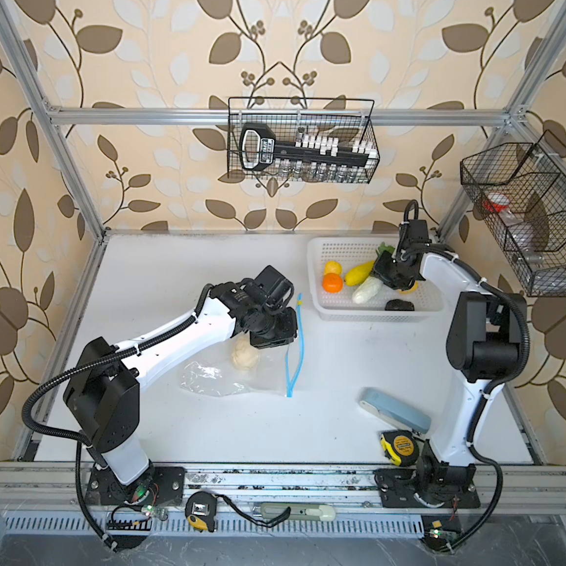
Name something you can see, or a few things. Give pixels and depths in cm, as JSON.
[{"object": "clear zip bag blue zipper", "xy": [239, 365], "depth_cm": 89.3}, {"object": "beige potato toy", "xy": [245, 356], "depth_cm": 88.4}, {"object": "black tape measure on rail", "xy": [200, 507], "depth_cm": 70.4}, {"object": "aluminium frame", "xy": [56, 118], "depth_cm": 93.0}, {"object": "orange toy fruit", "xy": [331, 282], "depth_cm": 105.0}, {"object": "dark eggplant toy", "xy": [395, 304], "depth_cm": 98.3}]
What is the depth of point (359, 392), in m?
0.887
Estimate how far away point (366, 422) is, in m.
0.844
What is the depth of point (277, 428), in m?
0.848
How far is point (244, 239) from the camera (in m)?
1.224
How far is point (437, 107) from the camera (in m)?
0.930
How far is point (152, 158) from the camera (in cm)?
104.3
